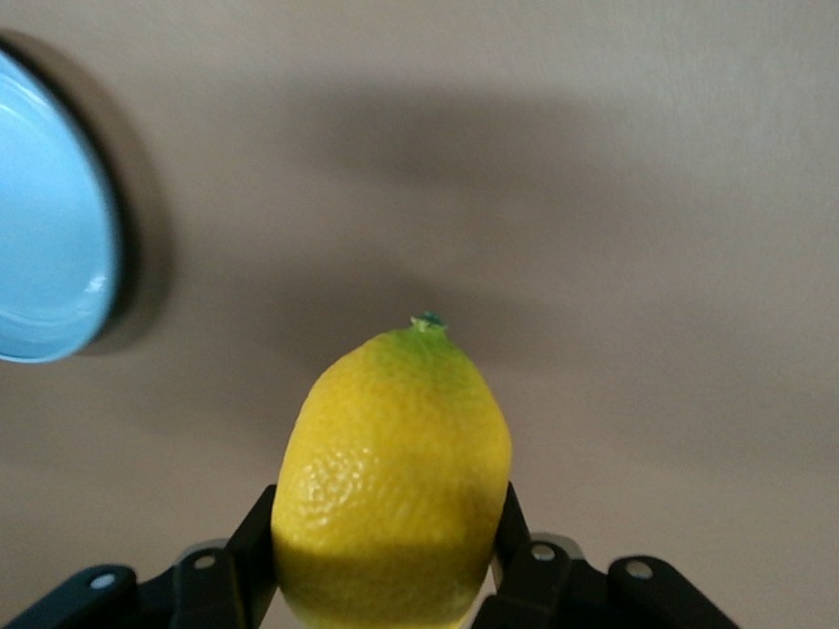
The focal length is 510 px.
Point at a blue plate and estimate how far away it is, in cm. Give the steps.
Pixel: (59, 210)
Edges: (60, 102), (60, 357)
Size in pixels = 357 - 102 = 255 px
Real size ~ 15.2 cm
Depth = focal length * real size / size in pixels = 510 * 15.2 / 255 = 30.4 cm
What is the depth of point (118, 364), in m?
0.344
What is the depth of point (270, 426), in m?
0.330
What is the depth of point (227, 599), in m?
0.095
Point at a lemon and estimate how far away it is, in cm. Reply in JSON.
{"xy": [395, 472], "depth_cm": 11.3}
